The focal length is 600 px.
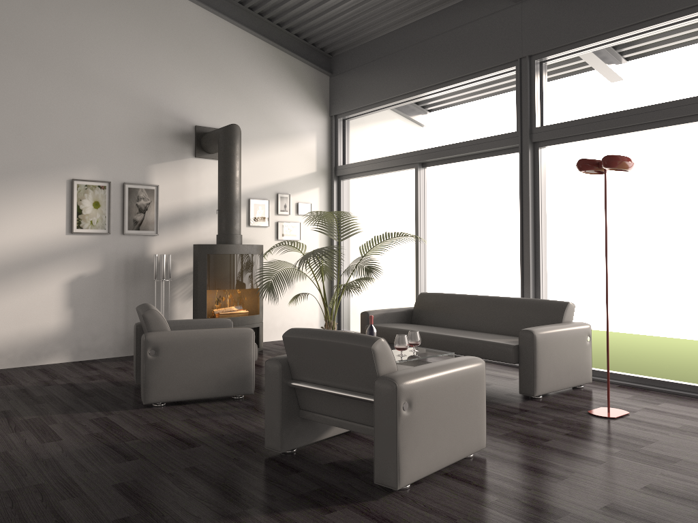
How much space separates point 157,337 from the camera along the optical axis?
4414 mm

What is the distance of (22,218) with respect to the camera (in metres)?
6.08

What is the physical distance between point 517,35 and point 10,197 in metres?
5.31

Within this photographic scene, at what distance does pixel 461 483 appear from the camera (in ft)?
9.60

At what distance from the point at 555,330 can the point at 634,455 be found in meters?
1.52

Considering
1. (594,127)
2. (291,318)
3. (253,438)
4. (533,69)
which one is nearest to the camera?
(253,438)

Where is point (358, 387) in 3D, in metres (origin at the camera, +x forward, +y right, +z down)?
(3.02, 0.05, 0.74)

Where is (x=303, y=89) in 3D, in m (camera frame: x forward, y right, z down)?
(8.25, -0.62, -2.03)

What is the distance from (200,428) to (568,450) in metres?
2.25

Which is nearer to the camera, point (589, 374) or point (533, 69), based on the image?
point (589, 374)

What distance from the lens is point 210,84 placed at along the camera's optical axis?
7398mm

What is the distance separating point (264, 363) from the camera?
6226mm

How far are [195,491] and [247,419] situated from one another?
1257 millimetres

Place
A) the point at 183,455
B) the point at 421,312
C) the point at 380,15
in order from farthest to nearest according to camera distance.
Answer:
the point at 380,15 > the point at 421,312 > the point at 183,455

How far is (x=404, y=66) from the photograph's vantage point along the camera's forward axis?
288 inches

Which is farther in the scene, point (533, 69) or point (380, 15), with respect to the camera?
point (380, 15)

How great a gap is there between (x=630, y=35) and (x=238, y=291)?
474 cm

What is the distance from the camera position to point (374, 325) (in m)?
6.02

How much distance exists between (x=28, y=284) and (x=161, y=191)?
1721mm

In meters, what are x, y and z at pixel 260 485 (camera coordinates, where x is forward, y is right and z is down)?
(2.91, -0.43, 1.19)

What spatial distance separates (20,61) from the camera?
20.0 feet

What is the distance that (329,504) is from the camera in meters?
2.69

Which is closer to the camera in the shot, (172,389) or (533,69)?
(172,389)
